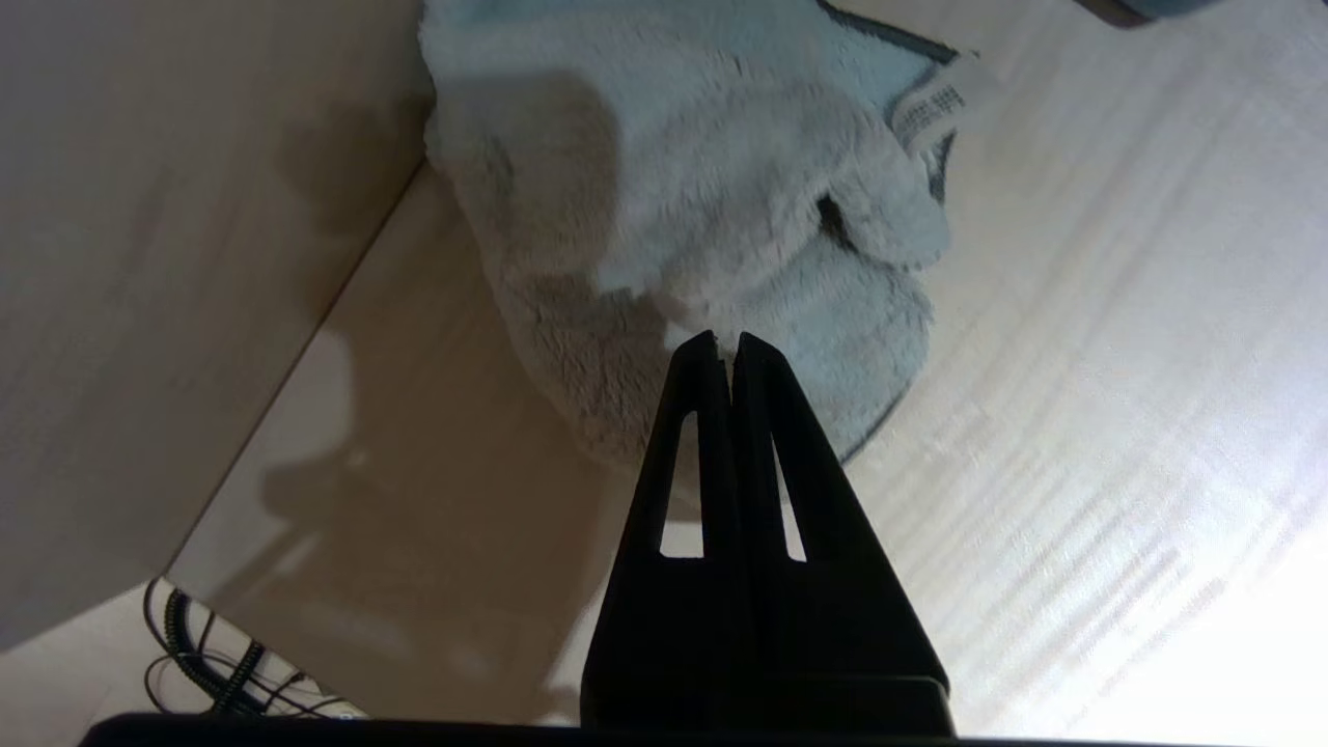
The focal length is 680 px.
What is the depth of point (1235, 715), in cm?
21.7
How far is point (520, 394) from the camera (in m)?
0.210
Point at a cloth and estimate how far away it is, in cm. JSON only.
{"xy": [685, 197], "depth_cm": 14.4}
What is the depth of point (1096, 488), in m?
0.209
